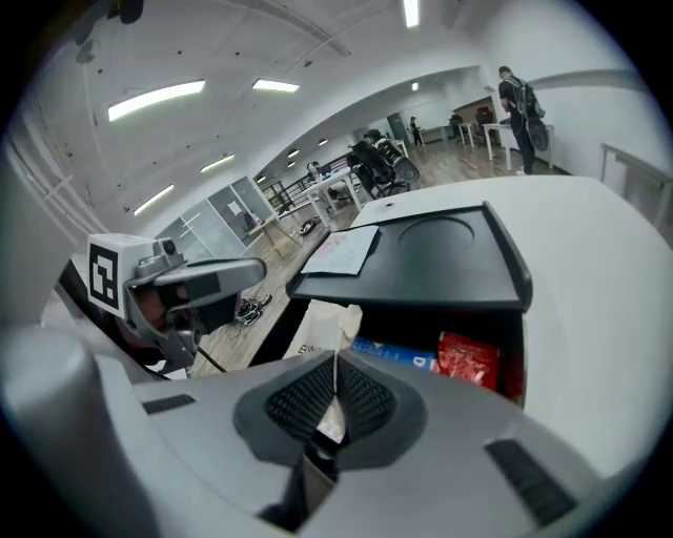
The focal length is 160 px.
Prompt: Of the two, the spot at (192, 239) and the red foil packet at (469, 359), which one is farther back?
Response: the spot at (192, 239)

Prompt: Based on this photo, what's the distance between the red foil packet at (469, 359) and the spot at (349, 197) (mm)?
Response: about 3478 mm

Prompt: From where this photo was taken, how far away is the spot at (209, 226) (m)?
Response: about 3.900 m

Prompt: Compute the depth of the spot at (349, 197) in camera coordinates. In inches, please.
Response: about 124.2 in

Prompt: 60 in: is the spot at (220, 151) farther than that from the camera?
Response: yes

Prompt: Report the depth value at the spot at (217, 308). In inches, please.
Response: about 6.1 in

